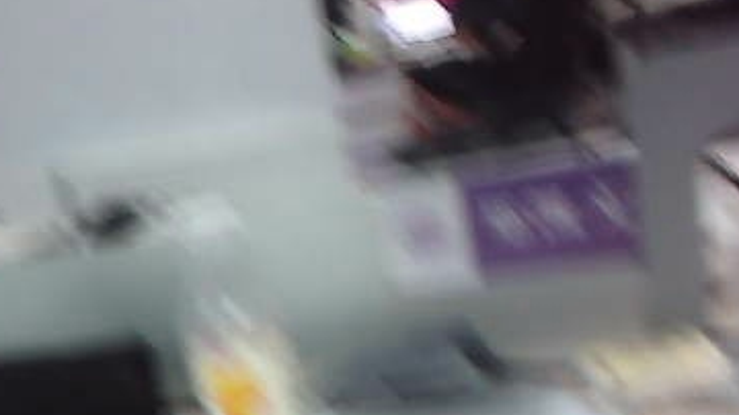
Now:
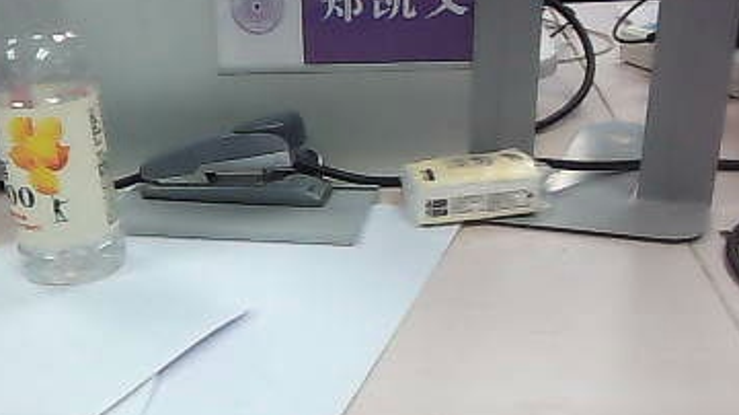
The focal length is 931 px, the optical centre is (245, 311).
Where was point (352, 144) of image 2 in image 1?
[531, 339]
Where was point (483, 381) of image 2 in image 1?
out of view
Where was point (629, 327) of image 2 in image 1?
out of view
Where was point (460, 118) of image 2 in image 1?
[635, 309]
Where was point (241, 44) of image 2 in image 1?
[409, 265]
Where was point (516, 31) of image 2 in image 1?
[677, 226]
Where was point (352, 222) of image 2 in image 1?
out of view
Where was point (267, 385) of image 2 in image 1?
out of view
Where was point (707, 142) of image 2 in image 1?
out of view
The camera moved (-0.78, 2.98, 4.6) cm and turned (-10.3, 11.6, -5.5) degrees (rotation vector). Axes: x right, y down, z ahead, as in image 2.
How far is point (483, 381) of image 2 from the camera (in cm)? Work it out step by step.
Same point in image 1: out of view, so can't triangulate
Depth ≈ 43.4 cm
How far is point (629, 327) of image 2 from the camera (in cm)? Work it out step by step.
Same point in image 1: out of view, so can't triangulate
Depth ≈ 46.9 cm
